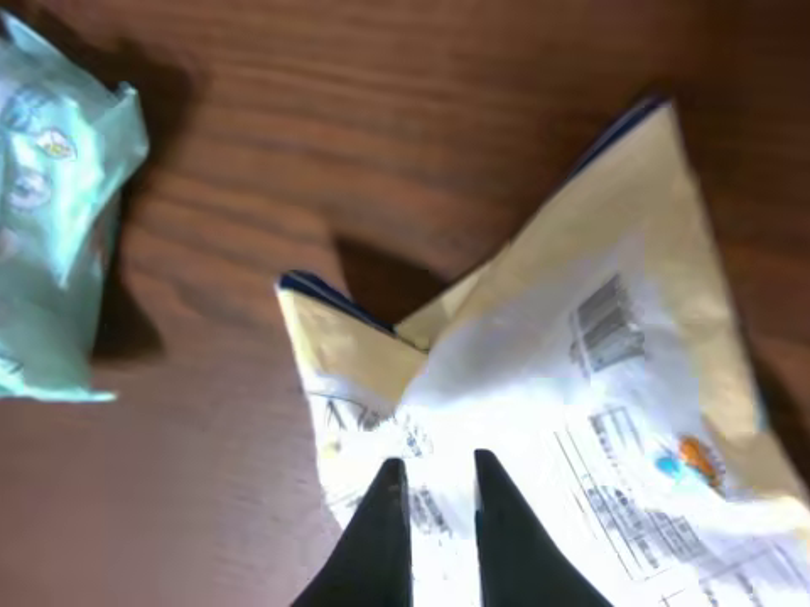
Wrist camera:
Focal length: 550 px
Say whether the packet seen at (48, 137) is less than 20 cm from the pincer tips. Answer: Yes
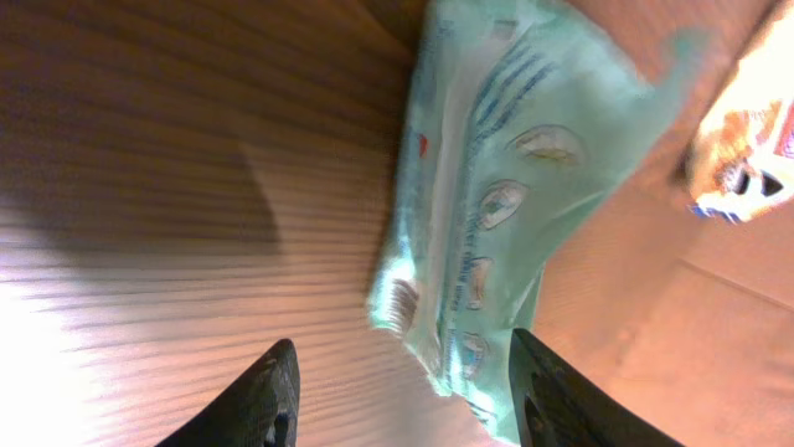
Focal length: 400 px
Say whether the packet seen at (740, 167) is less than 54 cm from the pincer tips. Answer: Yes
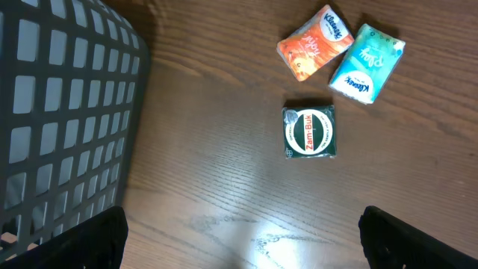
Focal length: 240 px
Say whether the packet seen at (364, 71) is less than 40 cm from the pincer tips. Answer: Yes
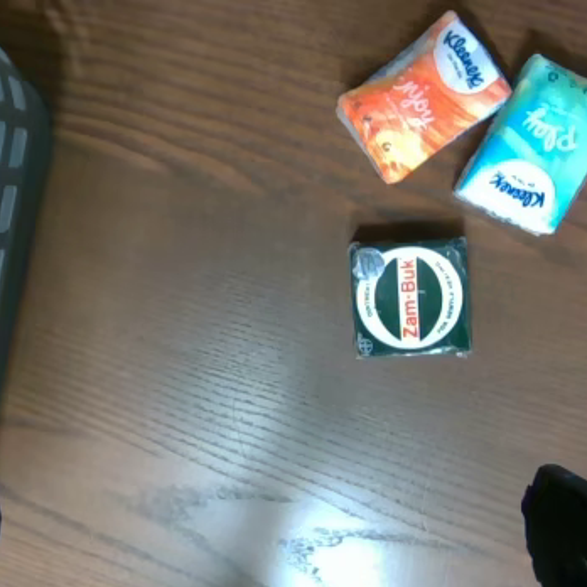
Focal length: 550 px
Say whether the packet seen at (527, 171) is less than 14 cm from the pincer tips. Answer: No
